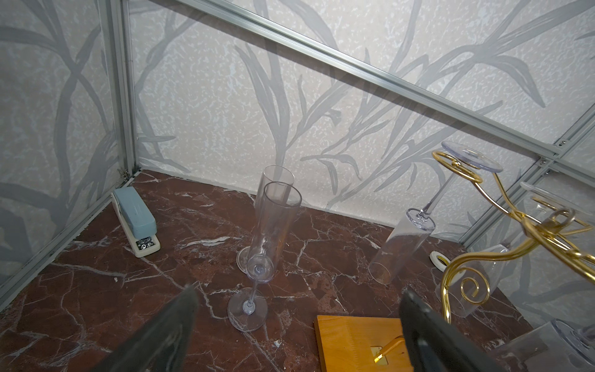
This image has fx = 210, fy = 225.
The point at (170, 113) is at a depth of 52.7cm.
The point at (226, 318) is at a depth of 34.8cm.
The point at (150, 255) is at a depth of 38.6cm.
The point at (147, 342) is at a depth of 6.6cm.
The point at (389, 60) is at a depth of 50.5cm.
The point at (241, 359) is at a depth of 31.3cm.
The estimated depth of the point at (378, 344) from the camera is 37.8cm.
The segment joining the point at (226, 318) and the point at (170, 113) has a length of 46.3cm.
